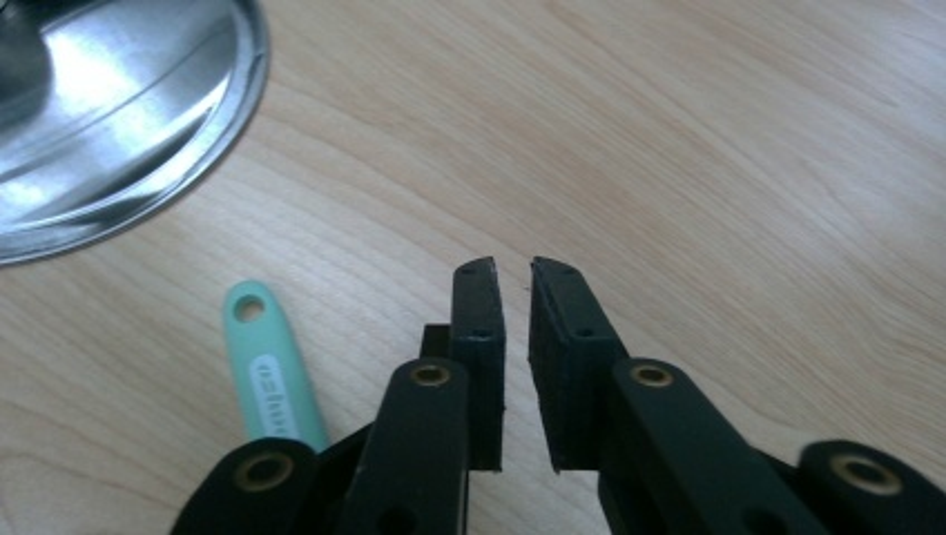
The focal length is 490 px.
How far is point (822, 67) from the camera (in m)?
0.204
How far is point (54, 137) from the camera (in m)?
0.142
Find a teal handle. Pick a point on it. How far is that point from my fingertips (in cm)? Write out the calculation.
Where the fingertips would meet: at (510, 295), depth ≈ 11.2 cm
Teal handle: at (280, 411), depth ≈ 12.2 cm
Ahead = object depth - fingertip depth = 12.2 - 11.2 = 1.0 cm
Right of the fingertips ≈ -5.7 cm
Down from the fingertips ≈ 3.0 cm
Straight-line distance = sqrt(ahead^2 + right^2 + down^2) = sqrt(1.0^2 + (-5.7)^2 + 3.0^2) = 6.5 cm
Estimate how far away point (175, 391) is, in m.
0.125
